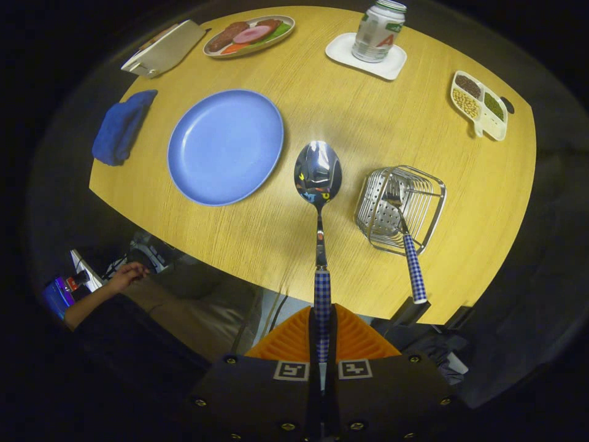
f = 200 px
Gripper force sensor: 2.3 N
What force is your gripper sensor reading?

2.3 N

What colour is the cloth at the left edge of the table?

Dark blue

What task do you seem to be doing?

Moving a spoon

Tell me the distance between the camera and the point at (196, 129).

About 0.280 metres.

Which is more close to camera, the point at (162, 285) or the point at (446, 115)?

The point at (446, 115).

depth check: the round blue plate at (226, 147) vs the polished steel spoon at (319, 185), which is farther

The round blue plate.

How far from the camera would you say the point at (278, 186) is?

About 0.298 metres.

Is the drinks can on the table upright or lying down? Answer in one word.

Upright

